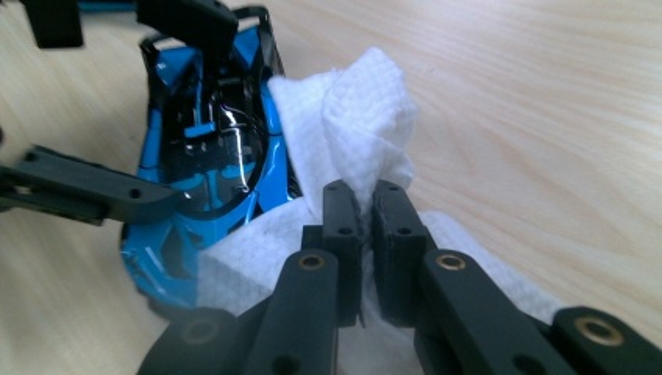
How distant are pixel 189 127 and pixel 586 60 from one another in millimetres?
184

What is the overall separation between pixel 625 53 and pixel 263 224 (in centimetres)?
18.6

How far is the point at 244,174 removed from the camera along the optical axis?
0.124 metres

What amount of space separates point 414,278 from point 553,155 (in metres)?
0.103

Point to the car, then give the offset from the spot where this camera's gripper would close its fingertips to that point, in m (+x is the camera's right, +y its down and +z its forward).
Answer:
(211, 157), offset (-0.054, -0.018, 0.016)

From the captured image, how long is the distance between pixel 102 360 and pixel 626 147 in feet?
0.698

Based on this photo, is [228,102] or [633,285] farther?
[228,102]

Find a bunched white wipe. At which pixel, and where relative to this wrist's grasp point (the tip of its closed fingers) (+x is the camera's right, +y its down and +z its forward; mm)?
(367, 110), offset (1, -26, -25)

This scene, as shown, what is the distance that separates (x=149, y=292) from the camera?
0.109 m

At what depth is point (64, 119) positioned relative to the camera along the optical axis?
0.663 feet

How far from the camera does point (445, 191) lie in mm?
135

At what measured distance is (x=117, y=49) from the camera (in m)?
0.237

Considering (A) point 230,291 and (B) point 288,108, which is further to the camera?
(B) point 288,108

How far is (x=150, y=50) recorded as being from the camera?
164 millimetres

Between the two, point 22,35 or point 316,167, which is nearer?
point 316,167

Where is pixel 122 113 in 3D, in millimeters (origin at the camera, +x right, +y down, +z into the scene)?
(-121, -43, 196)

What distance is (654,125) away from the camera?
136 mm

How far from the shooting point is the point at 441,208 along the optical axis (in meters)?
0.131

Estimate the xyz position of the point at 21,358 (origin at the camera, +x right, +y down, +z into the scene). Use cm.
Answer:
(-11.4, 6.3, 12.5)
